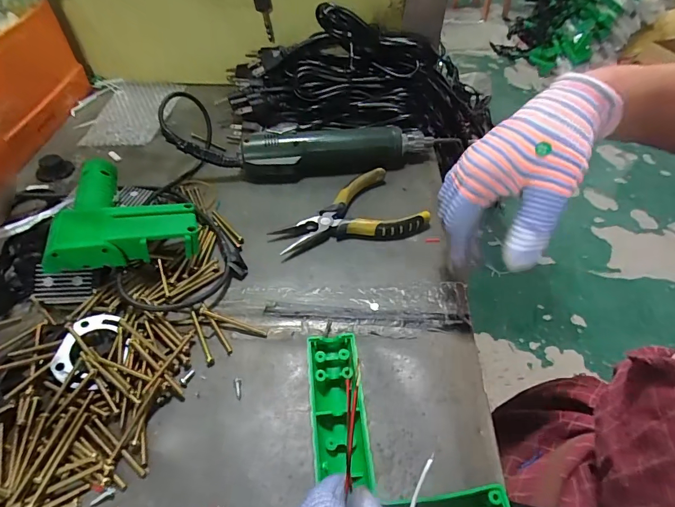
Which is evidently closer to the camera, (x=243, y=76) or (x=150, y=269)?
(x=150, y=269)

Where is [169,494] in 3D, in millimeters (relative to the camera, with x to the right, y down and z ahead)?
(-104, 149, 249)

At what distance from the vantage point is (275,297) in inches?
13.77

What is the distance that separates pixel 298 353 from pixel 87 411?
149mm

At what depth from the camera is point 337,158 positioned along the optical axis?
45.5cm

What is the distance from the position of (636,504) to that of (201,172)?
1.485 ft

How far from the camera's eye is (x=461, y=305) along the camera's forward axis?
0.346m

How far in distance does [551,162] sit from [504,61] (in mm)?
2662

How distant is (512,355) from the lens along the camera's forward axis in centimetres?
117.0

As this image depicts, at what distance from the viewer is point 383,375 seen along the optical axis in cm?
30.4

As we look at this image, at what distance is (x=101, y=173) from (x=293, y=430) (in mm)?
315

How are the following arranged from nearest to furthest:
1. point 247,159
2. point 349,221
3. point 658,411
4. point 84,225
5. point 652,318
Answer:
point 658,411
point 84,225
point 349,221
point 247,159
point 652,318

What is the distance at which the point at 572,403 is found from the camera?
0.359m

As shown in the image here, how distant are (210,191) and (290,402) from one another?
0.258 meters

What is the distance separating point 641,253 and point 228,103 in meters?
1.564

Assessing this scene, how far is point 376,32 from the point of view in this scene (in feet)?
1.668

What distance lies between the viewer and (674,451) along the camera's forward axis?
0.170 metres

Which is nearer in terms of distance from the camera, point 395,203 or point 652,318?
point 395,203

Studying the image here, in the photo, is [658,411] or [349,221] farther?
[349,221]

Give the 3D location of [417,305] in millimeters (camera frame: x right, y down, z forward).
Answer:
(69, 45, 345)

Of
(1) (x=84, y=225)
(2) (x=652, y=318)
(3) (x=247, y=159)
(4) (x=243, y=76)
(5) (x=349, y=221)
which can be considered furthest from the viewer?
(2) (x=652, y=318)

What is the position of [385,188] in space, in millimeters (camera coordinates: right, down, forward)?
(55, -74, 456)

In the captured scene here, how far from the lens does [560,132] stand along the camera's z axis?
259mm
